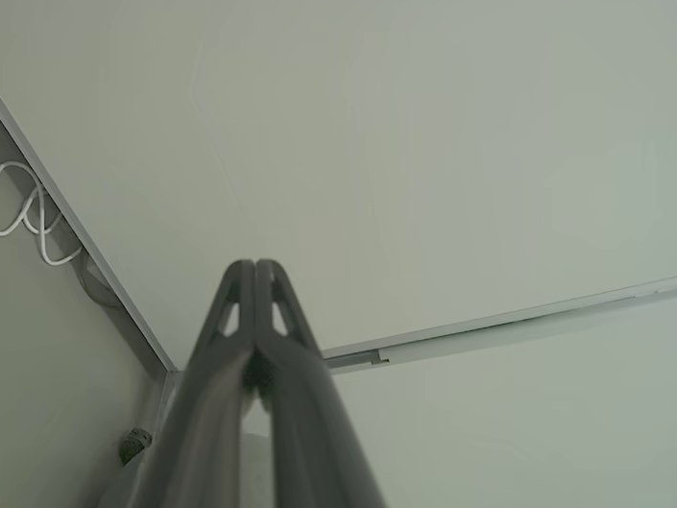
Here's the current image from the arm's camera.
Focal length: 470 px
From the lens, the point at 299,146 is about 69.1 centimeters away.
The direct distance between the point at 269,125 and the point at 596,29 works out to 43.7 centimeters.
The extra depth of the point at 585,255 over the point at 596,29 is 20.6 centimeters.
